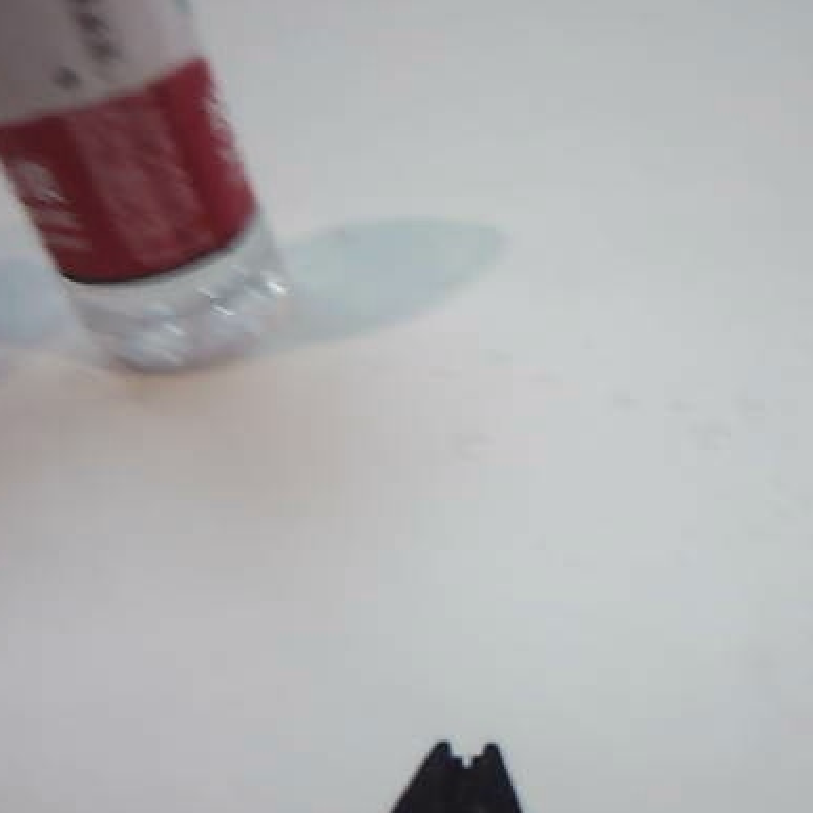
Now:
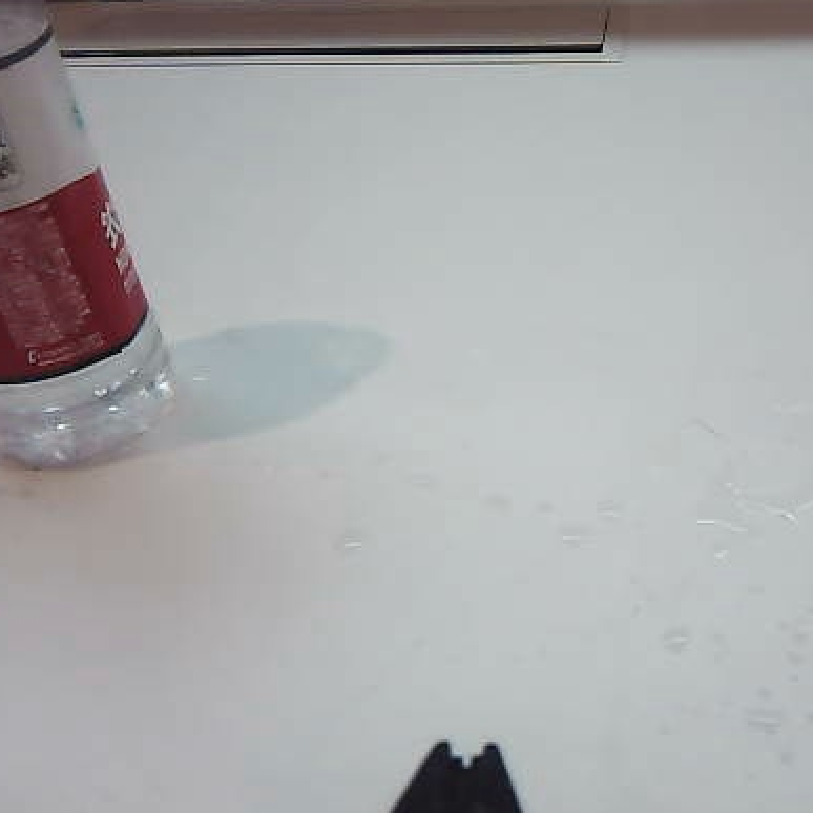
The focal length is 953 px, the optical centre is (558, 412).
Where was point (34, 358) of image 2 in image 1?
[142, 257]
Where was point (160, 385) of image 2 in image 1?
[271, 285]
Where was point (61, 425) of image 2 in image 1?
[173, 327]
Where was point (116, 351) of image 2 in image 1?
[224, 251]
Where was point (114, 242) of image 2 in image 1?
[221, 134]
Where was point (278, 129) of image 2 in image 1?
[377, 21]
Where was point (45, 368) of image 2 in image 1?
[153, 268]
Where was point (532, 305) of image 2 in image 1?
[654, 193]
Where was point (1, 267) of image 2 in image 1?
[106, 161]
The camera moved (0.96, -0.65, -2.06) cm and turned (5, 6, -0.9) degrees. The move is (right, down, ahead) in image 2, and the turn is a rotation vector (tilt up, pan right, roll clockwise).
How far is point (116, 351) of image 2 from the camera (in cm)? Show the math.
Match in image 1: (224, 251)
Lens distortion: small
Without the rotation = (224, 251) rotated by (-5, -6, 0.9) degrees = (114, 324)
Shift in y = 324 − 351 = -27 px
Pixels from centre = 324 − 412 = -88 px
Depth = (focal length × move down − pixels from centre × move ahead) ÷ shift = (953 × (-0.65) − (-88) × (-2.06)) ÷ (-27) = (-619.45 − 181.28) ÷ (-27) = -800.73 ÷ (-27) = 29.7 cm
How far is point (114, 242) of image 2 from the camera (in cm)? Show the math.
Match in image 1: (221, 134)
Lens distortion: small
Without the rotation = (221, 134) rotated by (-5, -6, 0.9) degrees = (117, 206)
Shift in y = 206 − 242 = -36 px
Pixels from centre = 206 − 412 = -206 px
Depth = (focal length × move down − pixels from centre × move ahead) ÷ shift = (953 × (-0.65) − (-206) × (-2.06)) ÷ (-36) = (-619.45 − 424.36) ÷ (-36) = -1043.81 ÷ (-36) = 29.0 cm
